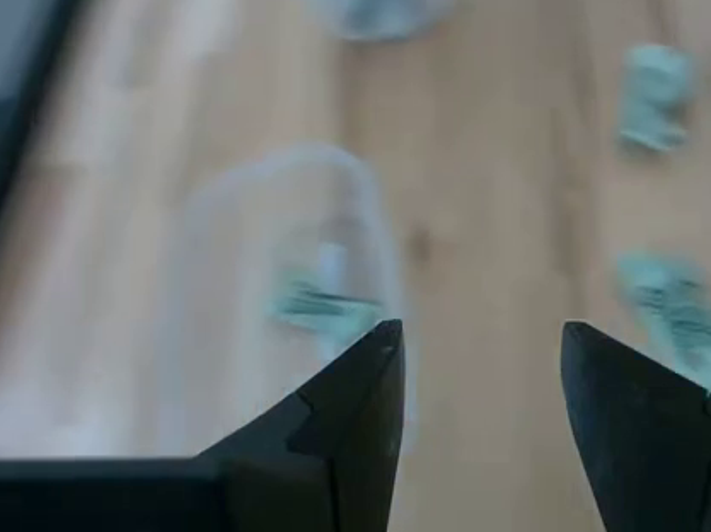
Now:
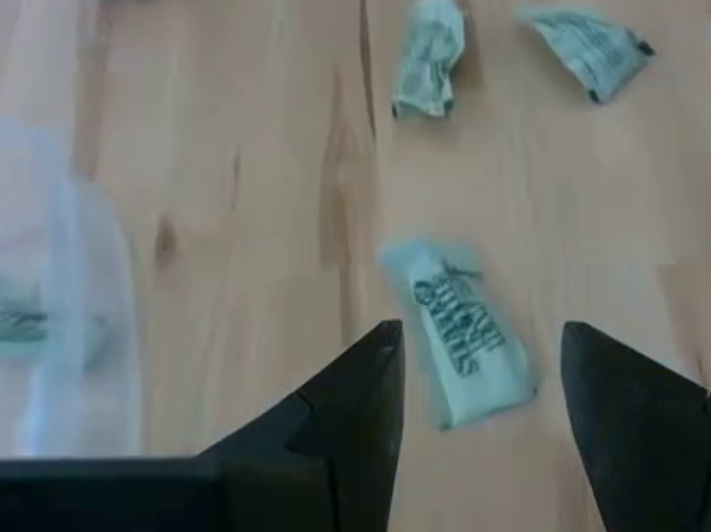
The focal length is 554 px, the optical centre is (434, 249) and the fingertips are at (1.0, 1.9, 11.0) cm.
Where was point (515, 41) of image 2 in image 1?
out of view
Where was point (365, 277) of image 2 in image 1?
[592, 282]
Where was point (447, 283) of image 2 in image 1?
[678, 292]
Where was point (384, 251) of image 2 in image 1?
[612, 262]
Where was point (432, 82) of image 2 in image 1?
[655, 120]
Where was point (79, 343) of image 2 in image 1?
[361, 319]
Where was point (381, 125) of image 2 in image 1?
[603, 153]
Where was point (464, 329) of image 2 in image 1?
[692, 332]
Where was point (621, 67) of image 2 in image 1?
out of view
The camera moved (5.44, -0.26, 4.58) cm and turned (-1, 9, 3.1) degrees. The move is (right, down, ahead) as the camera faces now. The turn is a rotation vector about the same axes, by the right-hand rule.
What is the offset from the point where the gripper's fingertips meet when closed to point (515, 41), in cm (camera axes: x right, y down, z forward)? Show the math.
Same point in image 1: out of view, so can't triangulate
Depth ≈ 21.5 cm
Right of the camera = (x - centre x) × depth / focal length = (515 - 434) × 21.5 / 554 = 3.1 cm
Down from the camera = (y - centre y) × depth / focal length = (41 - 249) × 21.5 / 554 = -8.1 cm
From the fingertips = (right, down, depth) - fingertips = (3.1, -8.1, 21.5) - (1.0, 1.9, 11.0) = (2.1, -10.0, 10.5) cm
Between the fingers? no
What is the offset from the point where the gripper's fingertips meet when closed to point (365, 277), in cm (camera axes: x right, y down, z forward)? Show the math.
Same point in image 1: (592, 282)
Lens distortion: small
Corrected for the turn = (592, 282) rotated by (1, -9, -3.1) degrees = (502, 265)
Shift in x = 502 - 365 = 137 px
Pixels from centre = 502 - 434 = 68 px
Depth = (focal length × move right - pixels from centre × move ahead) / shift = (554 × 5.44 - 68 × 4.58) / 137 = (3013.76 - 311.44) / 137 = 2702.32 / 137 = 19.7 cm
Right of the camera = (x - centre x) × depth / focal length = (365 - 434) × 19.7 / 554 = -2.5 cm
Down from the camera = (y - centre y) × depth / focal length = (277 - 249) × 19.7 / 554 = 1.0 cm
From the fingertips = (right, down, depth) - fingertips = (-2.5, 1.0, 19.7) - (1.0, 1.9, 11.0) = (-3.5, -0.9, 8.7) cm
Between the fingers? no
